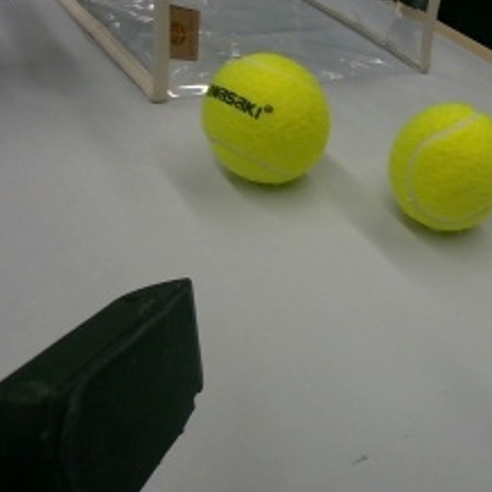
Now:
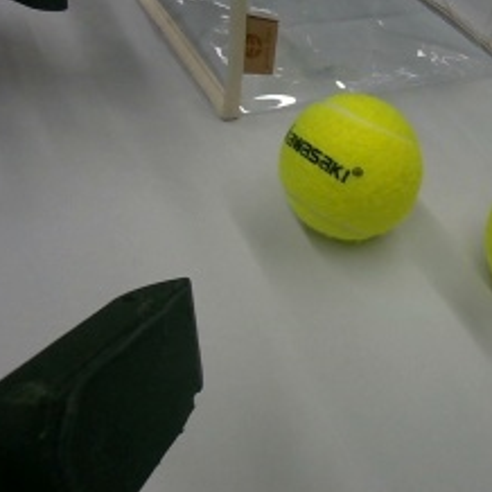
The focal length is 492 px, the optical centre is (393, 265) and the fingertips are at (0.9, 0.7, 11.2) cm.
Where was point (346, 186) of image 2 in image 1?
[259, 121]
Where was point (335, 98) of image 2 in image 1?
[248, 56]
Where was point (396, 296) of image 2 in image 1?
[313, 227]
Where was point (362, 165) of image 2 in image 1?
[272, 103]
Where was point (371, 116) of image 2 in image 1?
[279, 65]
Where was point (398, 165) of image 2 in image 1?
[304, 105]
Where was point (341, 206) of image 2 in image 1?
[257, 141]
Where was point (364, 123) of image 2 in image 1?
[273, 70]
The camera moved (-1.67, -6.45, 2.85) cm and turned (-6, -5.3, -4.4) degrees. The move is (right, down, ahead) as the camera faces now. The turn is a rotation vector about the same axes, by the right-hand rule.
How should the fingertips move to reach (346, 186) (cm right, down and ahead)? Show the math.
Same point in image 1: (259, 121)
Lens distortion: small
Corrected for the turn = (259, 121) rotated by (6, 5.3, 4.4) degrees = (316, 58)
Disparity in y = 58 − 186 = -128 px
Pixels from centre = 58 − 265 = -207 px
Depth = (focal length × move down − pixels from centre × move ahead) / disparity = (492 × (-6.45) − (-207) × 2.85) / (-128) = (-3173.4 − (-589.95)) / (-128) = -2583.45 / (-128) = 20.2 cm
Right of the camera = (x − centre x) × depth / focal length = (346 − 393) × 20.2 / 492 = -1.9 cm
Down from the camera = (y − centre y) × depth / focal length = (186 − 265) × 20.2 / 492 = -3.2 cm
Offset = (right, down, depth) − fingertips = (-1.9, -3.2, 20.2) − (0.9, 0.7, 11.2) = (-2.8, -3.9, 9.0) cm
Between the fingers? no
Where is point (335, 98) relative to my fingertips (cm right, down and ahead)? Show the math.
Same point in image 1: (248, 56)
Lens distortion: small
Corrected for the turn = (248, 56) rotated by (6, 5.3, 4.4) degrees = (309, -12)
Disparity in y = -12 − 98 = -110 px
Pixels from centre = -12 − 265 = -277 px
Depth = (focal length × move down − pixels from centre × move ahead) / disparity = (492 × (-6.45) − (-277) × 2.85) / (-110) = (-3173.4 − (-789.45)) / (-110) = -2383.95 / (-110) = 21.7 cm
Right of the camera = (x − centre x) × depth / focal length = (335 − 393) × 21.7 / 492 = -2.6 cm
Down from the camera = (y − centre y) × depth / focal length = (98 − 265) × 21.7 / 492 = -7.4 cm
Offset = (right, down, depth) − fingertips = (-2.6, -7.4, 21.7) − (0.9, 0.7, 11.2) = (-3.5, -8.1, 10.5) cm
Between the fingers? no
